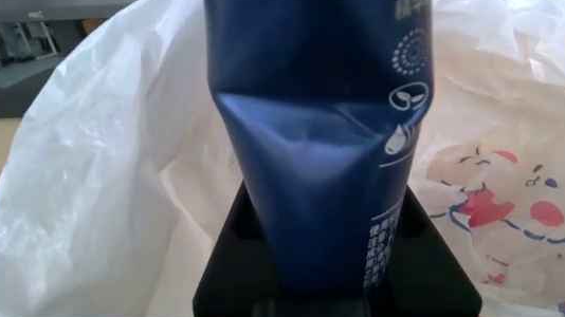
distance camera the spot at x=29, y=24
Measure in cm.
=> Relative to the camera, the spot at x=29, y=24 sits at a depth of 45.6 centimetres.
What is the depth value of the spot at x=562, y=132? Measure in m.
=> From where the picture was taken, the spot at x=562, y=132 is about 0.186 metres away.
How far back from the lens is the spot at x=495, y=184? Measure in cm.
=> In this image, the depth of the spot at x=495, y=184 is roughly 20.8 centimetres.
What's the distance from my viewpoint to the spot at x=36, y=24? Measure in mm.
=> The camera sees the spot at x=36, y=24 at a depth of 454 millimetres.
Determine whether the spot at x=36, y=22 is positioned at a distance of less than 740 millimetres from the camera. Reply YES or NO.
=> YES
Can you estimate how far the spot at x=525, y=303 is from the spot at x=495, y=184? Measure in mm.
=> Measured point to point, the spot at x=495, y=184 and the spot at x=525, y=303 are 68 millimetres apart.
